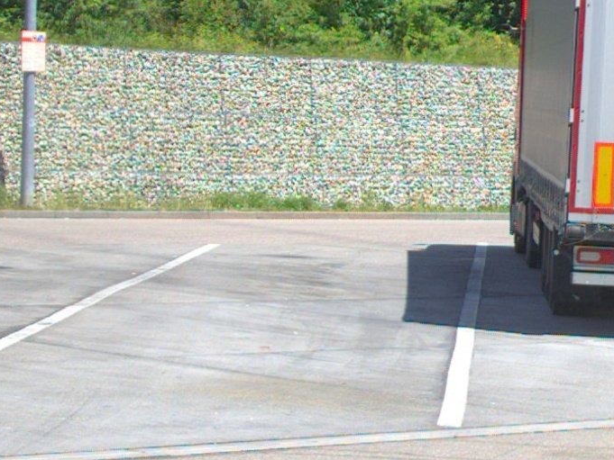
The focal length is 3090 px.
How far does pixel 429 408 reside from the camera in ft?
65.9

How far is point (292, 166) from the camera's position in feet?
172

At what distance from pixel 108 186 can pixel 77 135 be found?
0.96 metres

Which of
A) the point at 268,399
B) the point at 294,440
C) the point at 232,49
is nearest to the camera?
the point at 294,440

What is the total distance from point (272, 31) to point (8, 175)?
355 inches

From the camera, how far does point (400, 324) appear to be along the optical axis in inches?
1068

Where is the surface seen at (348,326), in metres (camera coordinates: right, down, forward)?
(0.35, 0.83, 26.60)

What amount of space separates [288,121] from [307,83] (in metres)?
0.90

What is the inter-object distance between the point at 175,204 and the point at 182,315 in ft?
71.8

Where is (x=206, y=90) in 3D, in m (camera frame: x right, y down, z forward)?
(-1.66, -2.30, 51.51)

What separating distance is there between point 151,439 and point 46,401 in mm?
2088

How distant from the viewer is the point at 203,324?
2620 cm

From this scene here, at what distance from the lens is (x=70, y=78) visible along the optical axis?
163 feet

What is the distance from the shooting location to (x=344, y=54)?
2162 inches

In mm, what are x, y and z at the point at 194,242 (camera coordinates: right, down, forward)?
(-1447, 165, 39976)

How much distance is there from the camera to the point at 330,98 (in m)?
53.2

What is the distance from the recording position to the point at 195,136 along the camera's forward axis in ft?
168

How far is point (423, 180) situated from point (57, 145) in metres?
8.42

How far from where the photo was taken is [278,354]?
23.7 metres

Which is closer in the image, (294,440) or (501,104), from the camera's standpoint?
(294,440)

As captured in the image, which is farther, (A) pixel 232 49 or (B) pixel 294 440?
(A) pixel 232 49

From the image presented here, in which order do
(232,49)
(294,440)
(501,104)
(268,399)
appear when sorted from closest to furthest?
(294,440) → (268,399) → (232,49) → (501,104)
